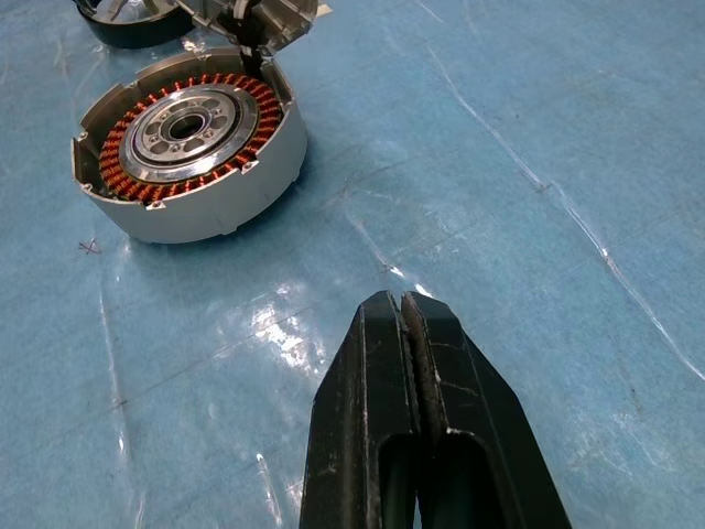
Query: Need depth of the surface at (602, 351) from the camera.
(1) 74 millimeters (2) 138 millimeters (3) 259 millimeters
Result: 2
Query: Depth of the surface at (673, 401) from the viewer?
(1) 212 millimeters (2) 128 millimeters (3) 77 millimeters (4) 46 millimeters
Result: 2
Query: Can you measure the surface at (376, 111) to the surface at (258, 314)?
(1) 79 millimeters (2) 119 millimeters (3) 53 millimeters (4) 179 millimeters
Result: 2
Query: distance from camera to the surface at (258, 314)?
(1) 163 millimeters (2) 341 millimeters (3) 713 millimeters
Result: 1
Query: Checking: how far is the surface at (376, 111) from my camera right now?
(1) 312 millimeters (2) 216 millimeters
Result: 2
